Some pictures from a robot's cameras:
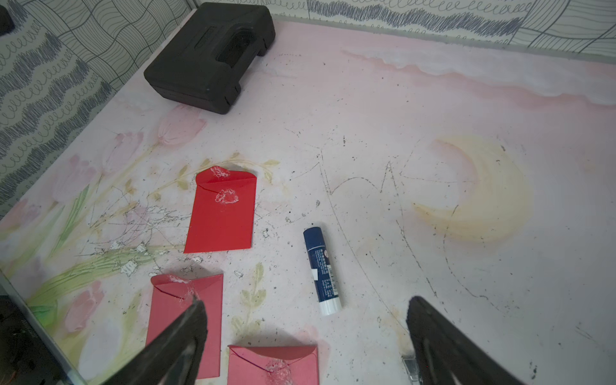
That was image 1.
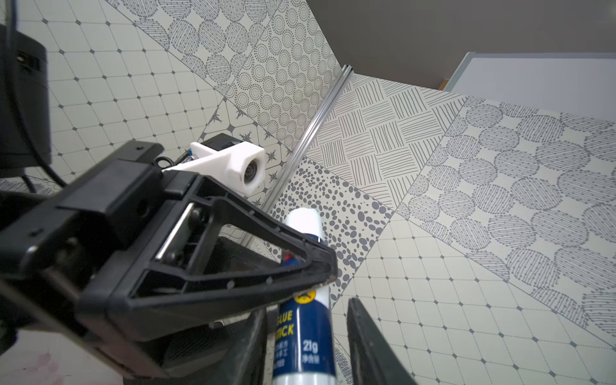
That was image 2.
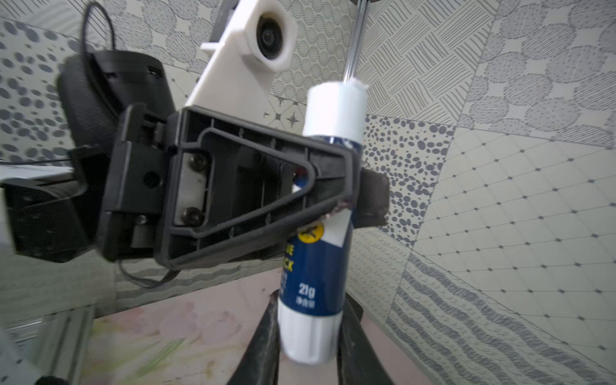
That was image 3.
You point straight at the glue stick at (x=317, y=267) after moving 0.3 cm to the right and 3.5 cm up.
